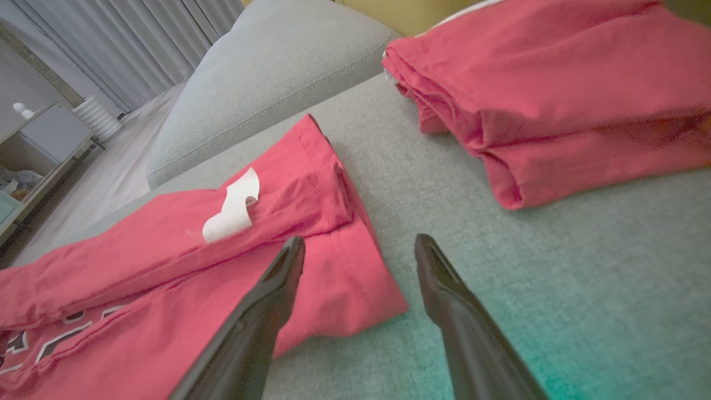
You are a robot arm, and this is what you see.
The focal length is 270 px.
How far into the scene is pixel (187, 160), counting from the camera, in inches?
18.2 inches
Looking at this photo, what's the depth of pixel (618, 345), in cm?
7.9 centimetres
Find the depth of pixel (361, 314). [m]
0.107 metres
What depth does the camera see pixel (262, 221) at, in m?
0.136 metres
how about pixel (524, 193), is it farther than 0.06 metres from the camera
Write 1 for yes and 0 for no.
1
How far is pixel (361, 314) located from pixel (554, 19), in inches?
7.1 inches
